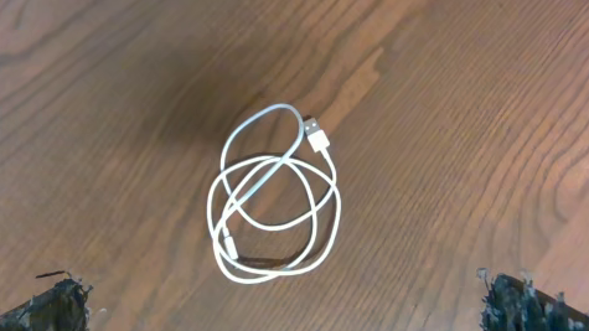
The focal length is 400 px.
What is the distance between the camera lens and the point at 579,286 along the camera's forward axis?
0.296 metres

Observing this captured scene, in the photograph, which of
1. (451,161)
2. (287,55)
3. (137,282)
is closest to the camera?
(137,282)

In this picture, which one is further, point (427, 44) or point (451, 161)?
point (427, 44)

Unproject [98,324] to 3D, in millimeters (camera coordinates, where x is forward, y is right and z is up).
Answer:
(291, -147, -119)

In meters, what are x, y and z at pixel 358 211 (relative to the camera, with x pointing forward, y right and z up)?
(0.311, 0.049, -0.035)

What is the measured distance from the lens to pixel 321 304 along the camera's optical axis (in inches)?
11.56

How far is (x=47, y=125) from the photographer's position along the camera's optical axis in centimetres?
33.4

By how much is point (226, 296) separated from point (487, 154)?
0.756 feet

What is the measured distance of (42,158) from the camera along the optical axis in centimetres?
32.6

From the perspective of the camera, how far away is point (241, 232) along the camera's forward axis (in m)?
0.306

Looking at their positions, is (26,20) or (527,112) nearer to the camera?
(527,112)

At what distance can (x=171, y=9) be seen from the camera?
0.362 metres

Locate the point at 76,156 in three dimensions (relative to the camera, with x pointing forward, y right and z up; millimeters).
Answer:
(326, -182, 7)

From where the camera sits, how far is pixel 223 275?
0.300 meters

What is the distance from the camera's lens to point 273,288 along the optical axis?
29.7 cm

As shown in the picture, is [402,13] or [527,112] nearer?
[527,112]

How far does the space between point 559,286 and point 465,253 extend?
69 millimetres

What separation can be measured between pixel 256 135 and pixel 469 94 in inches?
7.00

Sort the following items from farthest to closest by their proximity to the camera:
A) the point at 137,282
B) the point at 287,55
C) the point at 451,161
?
the point at 287,55 > the point at 451,161 > the point at 137,282

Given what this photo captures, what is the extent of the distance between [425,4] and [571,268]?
241mm

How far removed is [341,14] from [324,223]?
0.185 meters

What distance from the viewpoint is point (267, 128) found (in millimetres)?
330

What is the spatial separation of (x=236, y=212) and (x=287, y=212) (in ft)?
0.129
